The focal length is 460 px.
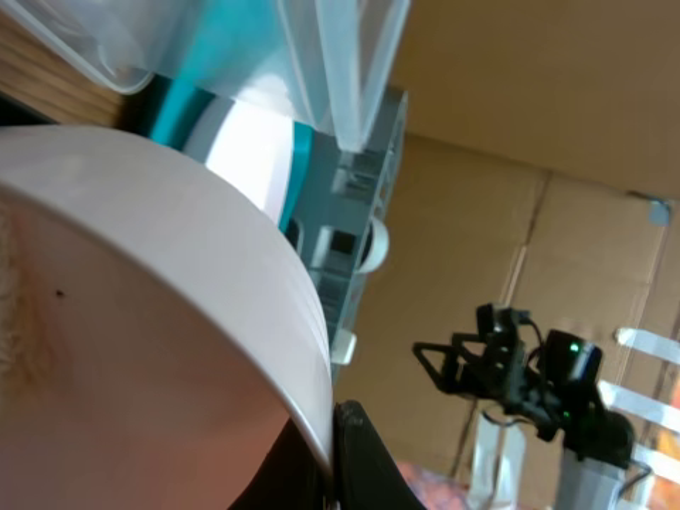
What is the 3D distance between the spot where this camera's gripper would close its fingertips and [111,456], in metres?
0.066

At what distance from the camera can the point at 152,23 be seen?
149 millimetres

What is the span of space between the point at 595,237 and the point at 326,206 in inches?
37.07

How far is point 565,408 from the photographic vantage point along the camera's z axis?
60.0 cm

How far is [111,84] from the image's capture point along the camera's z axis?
0.169 m

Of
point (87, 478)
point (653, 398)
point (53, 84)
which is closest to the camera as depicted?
point (87, 478)

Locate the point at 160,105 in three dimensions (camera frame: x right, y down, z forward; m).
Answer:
(-0.081, -0.067, 0.205)

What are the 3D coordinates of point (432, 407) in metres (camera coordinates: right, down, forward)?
(0.235, 0.386, 1.170)

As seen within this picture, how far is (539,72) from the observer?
2.393ft

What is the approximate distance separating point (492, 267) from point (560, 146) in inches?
13.07

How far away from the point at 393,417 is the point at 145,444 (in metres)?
1.128

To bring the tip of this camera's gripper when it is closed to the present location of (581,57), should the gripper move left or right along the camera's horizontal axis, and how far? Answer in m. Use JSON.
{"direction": "right", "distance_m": 0.348}

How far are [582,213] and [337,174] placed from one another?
917 mm

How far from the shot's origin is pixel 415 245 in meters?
1.189

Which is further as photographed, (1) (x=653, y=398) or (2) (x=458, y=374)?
(1) (x=653, y=398)

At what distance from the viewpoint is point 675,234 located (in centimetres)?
116.4

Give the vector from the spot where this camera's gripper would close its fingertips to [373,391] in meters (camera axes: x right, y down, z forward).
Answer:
(0.088, 0.316, 1.085)

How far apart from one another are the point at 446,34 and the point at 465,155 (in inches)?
21.09

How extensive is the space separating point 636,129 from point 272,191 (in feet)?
2.502

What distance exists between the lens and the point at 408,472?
1162 millimetres

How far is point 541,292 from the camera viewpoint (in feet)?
3.841

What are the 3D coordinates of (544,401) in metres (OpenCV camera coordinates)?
(0.261, 0.187, 0.590)

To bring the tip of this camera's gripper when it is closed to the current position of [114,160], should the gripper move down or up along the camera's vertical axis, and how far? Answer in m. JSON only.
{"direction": "up", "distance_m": 0.050}

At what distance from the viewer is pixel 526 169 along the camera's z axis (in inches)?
46.69

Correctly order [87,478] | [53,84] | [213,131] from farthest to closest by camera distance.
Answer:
1. [213,131]
2. [53,84]
3. [87,478]

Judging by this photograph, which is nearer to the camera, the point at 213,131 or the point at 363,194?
the point at 213,131

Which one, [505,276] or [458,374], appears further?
[505,276]
